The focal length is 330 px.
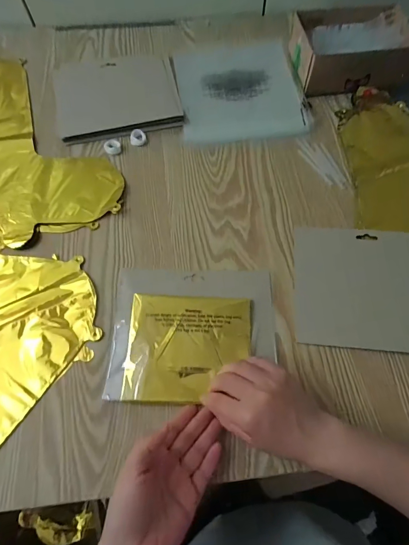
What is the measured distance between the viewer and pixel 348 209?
0.475 metres

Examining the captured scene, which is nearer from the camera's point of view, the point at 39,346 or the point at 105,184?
the point at 39,346

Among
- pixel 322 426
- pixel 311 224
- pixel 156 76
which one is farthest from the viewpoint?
pixel 156 76

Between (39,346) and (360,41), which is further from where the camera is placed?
(360,41)

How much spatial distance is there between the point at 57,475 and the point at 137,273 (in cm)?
23.6

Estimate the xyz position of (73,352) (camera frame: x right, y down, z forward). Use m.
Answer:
(-0.155, 0.094, 0.392)

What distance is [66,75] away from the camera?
603 mm

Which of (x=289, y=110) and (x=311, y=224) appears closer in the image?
(x=311, y=224)

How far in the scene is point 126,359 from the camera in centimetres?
38.4

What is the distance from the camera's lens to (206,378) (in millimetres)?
360

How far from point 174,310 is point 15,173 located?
33.7 centimetres

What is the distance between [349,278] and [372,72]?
0.349m

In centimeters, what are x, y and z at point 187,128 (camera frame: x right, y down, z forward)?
(-2.8, -23.8, 54.9)

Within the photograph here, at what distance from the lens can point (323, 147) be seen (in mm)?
524

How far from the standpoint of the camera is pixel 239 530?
38.2 centimetres

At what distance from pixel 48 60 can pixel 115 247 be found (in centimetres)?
43.8

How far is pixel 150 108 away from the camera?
0.560 meters

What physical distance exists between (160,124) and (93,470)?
495 millimetres

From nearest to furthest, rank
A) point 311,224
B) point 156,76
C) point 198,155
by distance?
1. point 311,224
2. point 198,155
3. point 156,76

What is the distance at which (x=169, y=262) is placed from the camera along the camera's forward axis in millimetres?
445

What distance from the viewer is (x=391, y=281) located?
520 millimetres

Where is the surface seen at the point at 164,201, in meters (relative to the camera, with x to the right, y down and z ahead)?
(-0.058, -0.104, 0.486)

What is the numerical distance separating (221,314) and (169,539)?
218 millimetres
